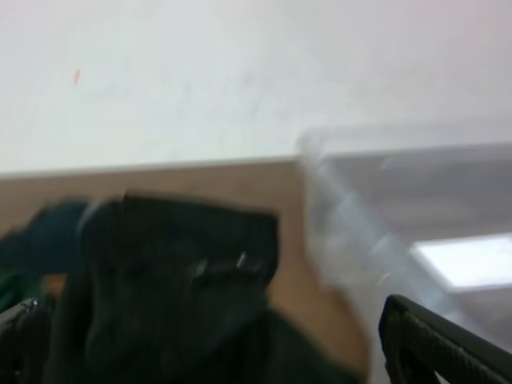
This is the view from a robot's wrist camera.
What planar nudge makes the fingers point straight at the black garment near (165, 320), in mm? 28 mm left, then 114 mm down
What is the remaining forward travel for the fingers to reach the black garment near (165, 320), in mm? about 107 mm
